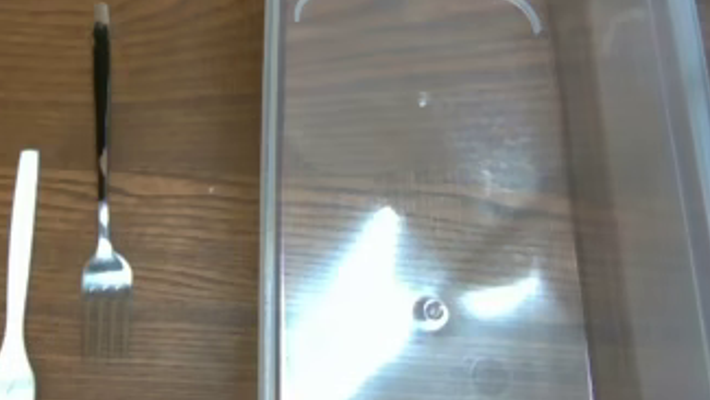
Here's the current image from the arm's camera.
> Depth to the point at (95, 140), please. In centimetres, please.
36.9 centimetres.
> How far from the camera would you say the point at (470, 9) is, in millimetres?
434 millimetres.
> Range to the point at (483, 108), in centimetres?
41.5 centimetres.
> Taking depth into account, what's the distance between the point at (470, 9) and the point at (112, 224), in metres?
0.243 metres.
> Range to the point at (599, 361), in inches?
14.9 inches.
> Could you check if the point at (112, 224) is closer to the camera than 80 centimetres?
Yes.
